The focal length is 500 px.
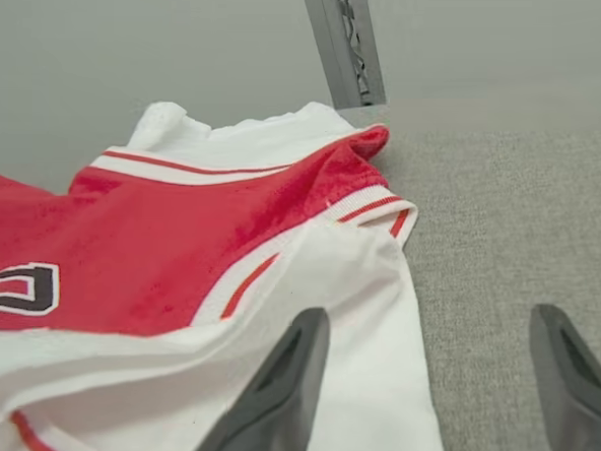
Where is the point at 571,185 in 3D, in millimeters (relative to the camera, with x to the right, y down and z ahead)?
(112, -17, 191)

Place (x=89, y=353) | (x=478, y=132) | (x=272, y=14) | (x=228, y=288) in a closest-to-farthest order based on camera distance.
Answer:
(x=89, y=353) → (x=228, y=288) → (x=478, y=132) → (x=272, y=14)

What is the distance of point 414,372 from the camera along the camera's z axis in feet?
0.445

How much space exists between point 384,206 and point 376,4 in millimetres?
386

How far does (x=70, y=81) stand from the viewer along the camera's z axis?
0.623 m

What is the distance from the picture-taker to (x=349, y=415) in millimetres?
125

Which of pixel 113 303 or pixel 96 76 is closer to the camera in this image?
pixel 113 303

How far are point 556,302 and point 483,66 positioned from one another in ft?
1.454

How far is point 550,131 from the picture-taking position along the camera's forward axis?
0.235 meters

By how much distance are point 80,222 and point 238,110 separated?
1.285 ft

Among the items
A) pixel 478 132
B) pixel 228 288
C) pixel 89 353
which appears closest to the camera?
pixel 89 353

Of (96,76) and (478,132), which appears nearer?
(478,132)

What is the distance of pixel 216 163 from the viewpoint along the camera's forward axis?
279mm

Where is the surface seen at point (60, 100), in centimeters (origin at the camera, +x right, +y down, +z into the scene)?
(-26.5, -14.1, 63.8)

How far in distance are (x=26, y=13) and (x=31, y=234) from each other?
429mm

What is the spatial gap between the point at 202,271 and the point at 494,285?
10.7 cm

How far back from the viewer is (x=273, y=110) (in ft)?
1.985

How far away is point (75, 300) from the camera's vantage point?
21.0 cm

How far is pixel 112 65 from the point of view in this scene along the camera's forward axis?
1.975 ft

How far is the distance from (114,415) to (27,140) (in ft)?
2.064

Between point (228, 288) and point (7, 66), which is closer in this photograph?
point (228, 288)

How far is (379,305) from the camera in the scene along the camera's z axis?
0.504 feet

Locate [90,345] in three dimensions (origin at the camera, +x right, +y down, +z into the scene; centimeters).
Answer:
(-4.7, 2.8, 12.7)
